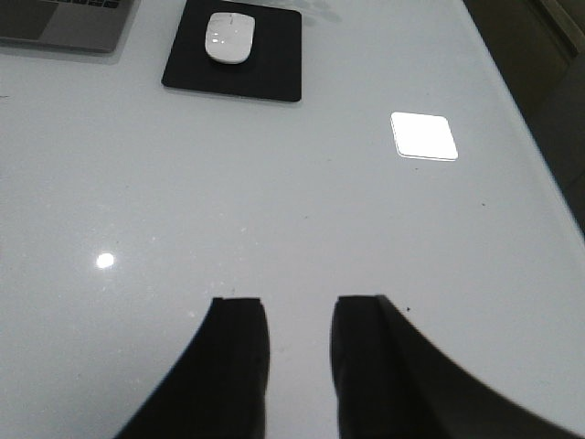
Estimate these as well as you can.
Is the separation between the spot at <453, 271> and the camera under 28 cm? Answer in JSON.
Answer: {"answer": false}
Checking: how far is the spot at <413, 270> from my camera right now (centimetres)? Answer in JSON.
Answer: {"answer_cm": 41.1}
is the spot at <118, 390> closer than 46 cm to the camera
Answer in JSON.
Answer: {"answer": true}
